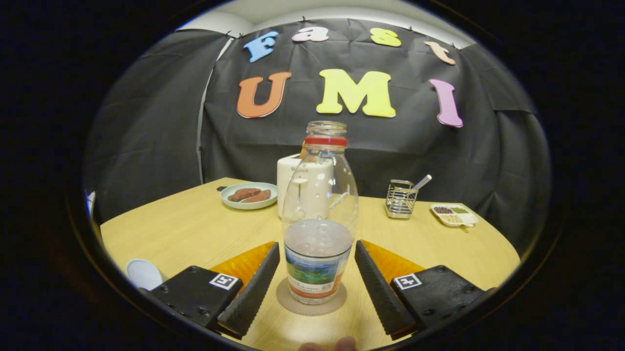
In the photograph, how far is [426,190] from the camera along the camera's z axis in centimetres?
58.0

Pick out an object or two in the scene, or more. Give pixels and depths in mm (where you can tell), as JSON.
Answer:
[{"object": "coaster", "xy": [312, 309]}, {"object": "bottle", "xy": [318, 229], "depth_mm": 107}]

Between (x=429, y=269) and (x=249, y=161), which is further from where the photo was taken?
(x=249, y=161)

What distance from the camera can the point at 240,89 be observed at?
71.7 centimetres

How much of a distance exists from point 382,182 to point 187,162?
1117mm

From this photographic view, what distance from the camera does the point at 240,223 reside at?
335mm

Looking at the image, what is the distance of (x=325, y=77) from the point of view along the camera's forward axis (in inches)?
23.74

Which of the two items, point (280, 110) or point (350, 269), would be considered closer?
point (350, 269)

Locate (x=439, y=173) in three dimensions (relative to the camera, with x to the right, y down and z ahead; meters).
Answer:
(0.533, -0.040, 0.549)

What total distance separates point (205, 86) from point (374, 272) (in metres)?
1.380

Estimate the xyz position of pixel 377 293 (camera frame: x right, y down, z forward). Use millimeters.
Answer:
(38, 82, 72)

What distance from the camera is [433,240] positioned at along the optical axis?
26.0 centimetres

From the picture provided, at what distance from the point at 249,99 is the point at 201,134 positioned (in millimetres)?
456

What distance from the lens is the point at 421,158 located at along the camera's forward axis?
1.827ft

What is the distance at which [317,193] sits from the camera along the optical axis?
0.346 feet

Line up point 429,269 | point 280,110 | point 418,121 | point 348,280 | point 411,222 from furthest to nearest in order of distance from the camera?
point 280,110 → point 418,121 → point 411,222 → point 348,280 → point 429,269

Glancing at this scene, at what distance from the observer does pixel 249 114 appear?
71.7 centimetres

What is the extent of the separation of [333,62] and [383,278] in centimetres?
91.2
